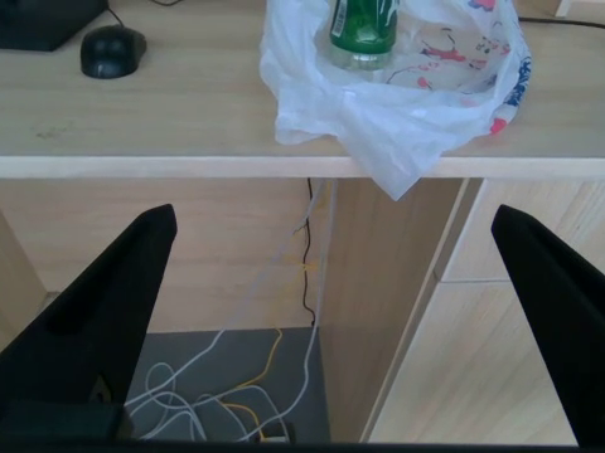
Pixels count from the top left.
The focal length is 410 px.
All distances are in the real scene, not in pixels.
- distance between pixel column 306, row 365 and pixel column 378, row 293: 654mm
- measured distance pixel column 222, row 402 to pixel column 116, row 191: 622mm
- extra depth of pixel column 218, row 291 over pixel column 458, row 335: 643mm
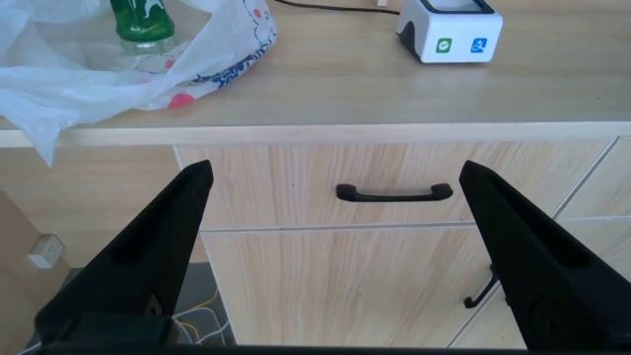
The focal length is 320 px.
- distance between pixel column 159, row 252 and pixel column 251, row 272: 403mm
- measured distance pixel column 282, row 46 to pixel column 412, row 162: 242mm
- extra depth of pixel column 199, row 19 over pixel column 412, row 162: 92mm
